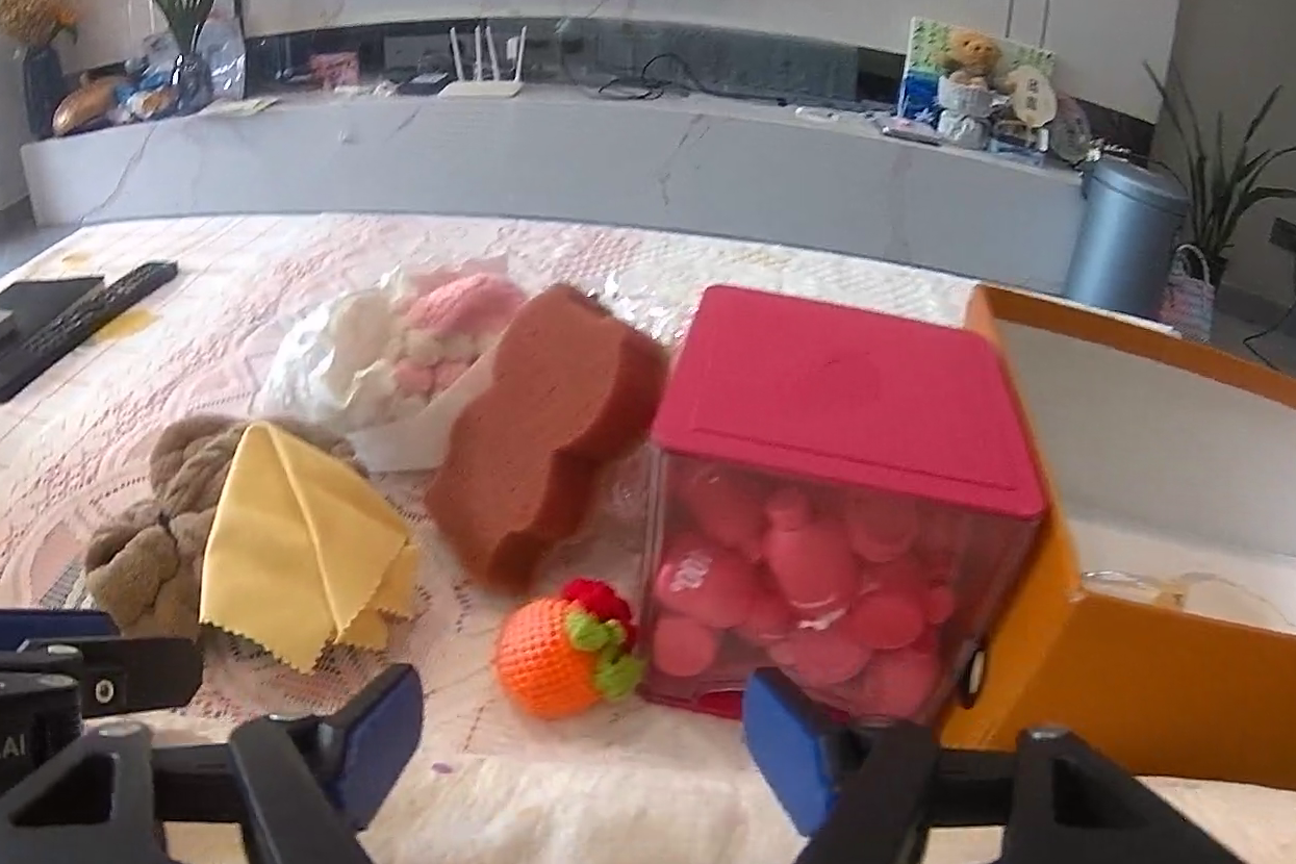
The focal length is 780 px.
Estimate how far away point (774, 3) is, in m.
1.634
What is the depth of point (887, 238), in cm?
172.3
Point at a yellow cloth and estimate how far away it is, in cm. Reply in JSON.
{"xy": [287, 555], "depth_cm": 27.6}
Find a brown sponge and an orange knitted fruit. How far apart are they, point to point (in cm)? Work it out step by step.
Brown sponge: pixel (537, 440), depth ~ 30.9 cm
Orange knitted fruit: pixel (558, 659), depth ~ 26.6 cm
Offset in the image plane ~ 7.9 cm
Depth offset = 30.9 - 26.6 = 4.3 cm
Straight-line distance = sqrt(offset in the image plane**2 + depth offset**2) = sqrt(7.9**2 + 4.3**2) = 9.0 cm
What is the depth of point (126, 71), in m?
1.946
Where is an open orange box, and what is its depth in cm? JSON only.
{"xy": [1224, 690], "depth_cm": 17.7}
